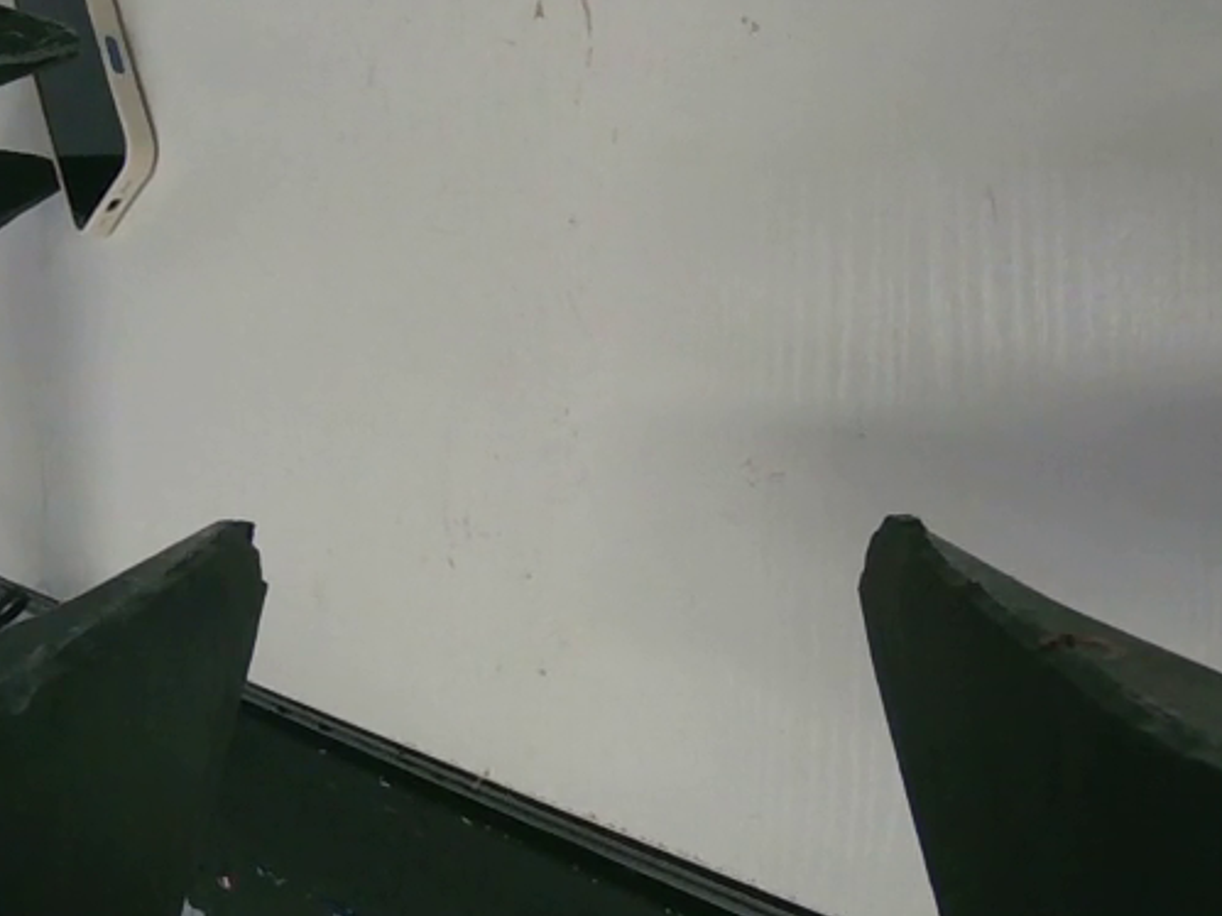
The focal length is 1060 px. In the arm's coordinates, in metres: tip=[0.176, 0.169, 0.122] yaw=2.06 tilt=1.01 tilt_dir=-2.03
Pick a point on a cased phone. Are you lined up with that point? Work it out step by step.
Cased phone: at (86, 60)
Going straight down, the gripper lands at: (914, 449)
Gap right in the image ≈ -0.385 m
Gap up in the image ≈ 0.134 m
Image right, in the arm's axes = (cos(yaw), sin(yaw)) = (cos(2.06), sin(2.06)) = (-0.470, 0.883)
Image up, in the arm's axes = (-sin(yaw), cos(yaw)) = (-0.883, -0.470)
Move = gap right · image right + gap up · image up = -0.385 · (-0.470, 0.883) + 0.134 · (-0.883, -0.470) = (0.063, -0.403) m
Goal = tip + move = (0.176, 0.169) + (0.063, -0.403) = (0.239, -0.234) m
Length of the move = √(0.063² + (-0.403)²) = 0.408 m
Lined up (within 0.02 m)? 0.408 ≥ 0.02, so no
